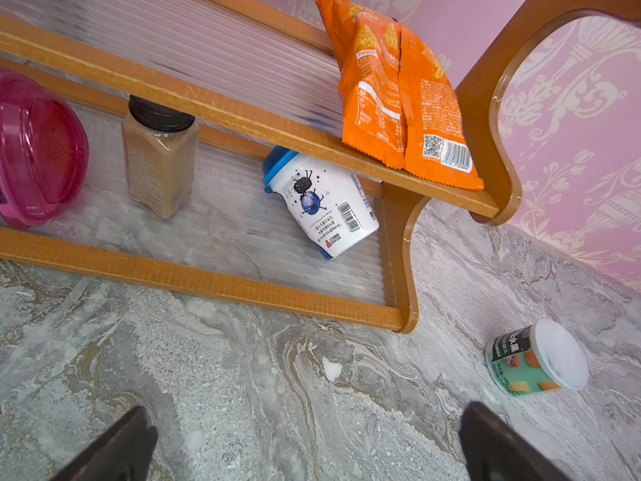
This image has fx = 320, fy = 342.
Query: How far does point 630,65 lie from the point of view of this shot?
Result: Approximately 393 mm.
Query: What's the camera's distance to point 265,204?
Result: About 356 mm from the camera.
Query: How far back from the lens is point 51,19?
Result: Maybe 169 mm.
Query: I need the actual distance from point 51,19 to point 206,378, not the on-screen one.
Result: Somewhere around 237 mm.
Query: i need the depth for point 33,265
Result: It's 231 mm away.
Query: How far is point 206,378 from where the picture was taken?
Result: 247 mm.
